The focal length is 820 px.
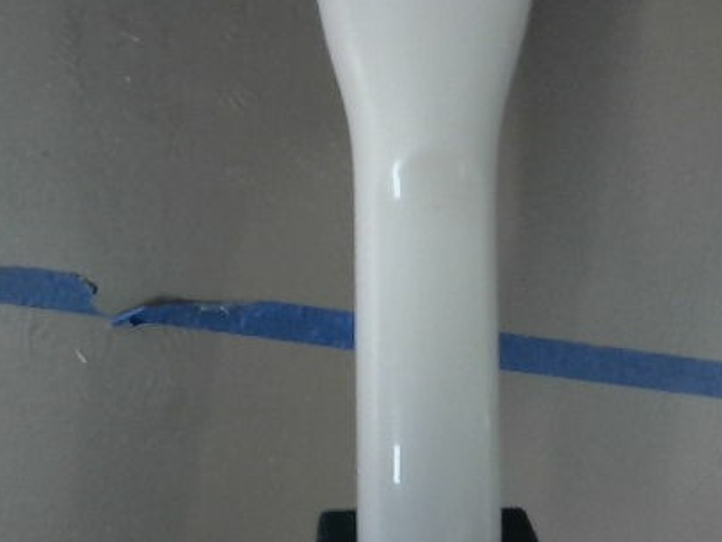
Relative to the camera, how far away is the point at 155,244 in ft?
0.646

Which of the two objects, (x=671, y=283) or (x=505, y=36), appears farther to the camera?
(x=671, y=283)

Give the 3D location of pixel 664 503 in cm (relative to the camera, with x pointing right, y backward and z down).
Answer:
(8.2, -22.3, 6.3)

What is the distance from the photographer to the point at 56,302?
0.200 metres

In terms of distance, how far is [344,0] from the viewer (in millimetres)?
122

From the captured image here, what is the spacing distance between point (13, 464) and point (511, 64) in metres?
0.162

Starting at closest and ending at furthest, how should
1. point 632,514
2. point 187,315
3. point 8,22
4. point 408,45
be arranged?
point 408,45
point 8,22
point 187,315
point 632,514

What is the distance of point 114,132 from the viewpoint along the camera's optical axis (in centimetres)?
18.9

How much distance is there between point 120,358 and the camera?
20.5cm

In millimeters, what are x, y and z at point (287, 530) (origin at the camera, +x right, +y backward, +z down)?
(-20, -220, 69)

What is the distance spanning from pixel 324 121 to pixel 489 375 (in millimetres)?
85

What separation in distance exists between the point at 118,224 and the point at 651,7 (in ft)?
0.438

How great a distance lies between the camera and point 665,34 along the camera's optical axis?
0.614 feet

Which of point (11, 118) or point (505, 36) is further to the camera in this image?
point (11, 118)

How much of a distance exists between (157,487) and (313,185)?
0.294 ft

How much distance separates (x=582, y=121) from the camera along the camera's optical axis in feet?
0.631

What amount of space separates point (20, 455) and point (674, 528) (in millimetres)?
175

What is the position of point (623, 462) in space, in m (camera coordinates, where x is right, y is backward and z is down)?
(0.070, -0.219, 0.051)

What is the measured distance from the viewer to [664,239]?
0.202m

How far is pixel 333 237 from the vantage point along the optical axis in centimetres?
19.8

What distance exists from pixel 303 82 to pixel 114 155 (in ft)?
0.154

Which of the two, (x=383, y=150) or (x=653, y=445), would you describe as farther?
(x=653, y=445)

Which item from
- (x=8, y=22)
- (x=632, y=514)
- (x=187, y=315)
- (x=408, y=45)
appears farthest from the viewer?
(x=632, y=514)
